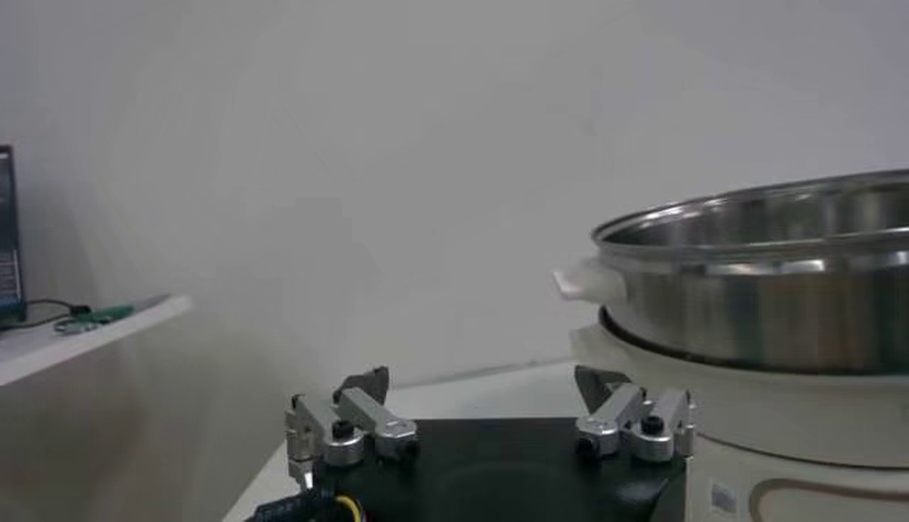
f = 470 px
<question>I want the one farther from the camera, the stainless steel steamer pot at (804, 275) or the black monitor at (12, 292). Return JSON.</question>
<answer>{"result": "black monitor"}</answer>
